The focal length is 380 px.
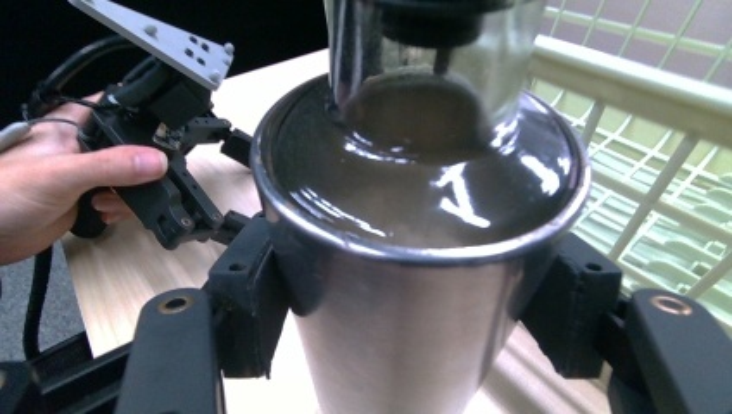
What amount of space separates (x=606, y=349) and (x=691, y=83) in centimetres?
9.0

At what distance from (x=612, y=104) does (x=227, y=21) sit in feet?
4.614

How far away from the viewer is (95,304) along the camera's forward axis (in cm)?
23.0

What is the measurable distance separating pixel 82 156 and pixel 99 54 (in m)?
0.070

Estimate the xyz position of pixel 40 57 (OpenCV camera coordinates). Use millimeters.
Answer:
(-918, -421, 1054)

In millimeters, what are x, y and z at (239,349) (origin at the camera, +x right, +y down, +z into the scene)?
(-24, 27, 71)

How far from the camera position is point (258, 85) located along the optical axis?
459 mm

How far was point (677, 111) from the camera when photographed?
0.115 m

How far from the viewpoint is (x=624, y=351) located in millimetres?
66

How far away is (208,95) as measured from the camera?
0.220 metres

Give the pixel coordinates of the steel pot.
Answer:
(406, 344)

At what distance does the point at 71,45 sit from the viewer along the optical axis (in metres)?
1.080

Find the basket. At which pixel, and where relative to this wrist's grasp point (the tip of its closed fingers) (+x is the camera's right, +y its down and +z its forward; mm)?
(622, 81), offset (75, -47, 8)

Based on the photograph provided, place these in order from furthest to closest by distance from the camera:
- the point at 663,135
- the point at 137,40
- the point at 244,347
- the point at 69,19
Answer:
1. the point at 69,19
2. the point at 663,135
3. the point at 137,40
4. the point at 244,347

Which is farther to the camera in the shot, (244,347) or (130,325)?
(130,325)

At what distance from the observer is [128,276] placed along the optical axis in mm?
246

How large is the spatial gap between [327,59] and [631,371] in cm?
52.1

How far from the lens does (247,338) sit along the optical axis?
7.0 centimetres

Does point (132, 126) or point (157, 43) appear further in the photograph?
point (132, 126)
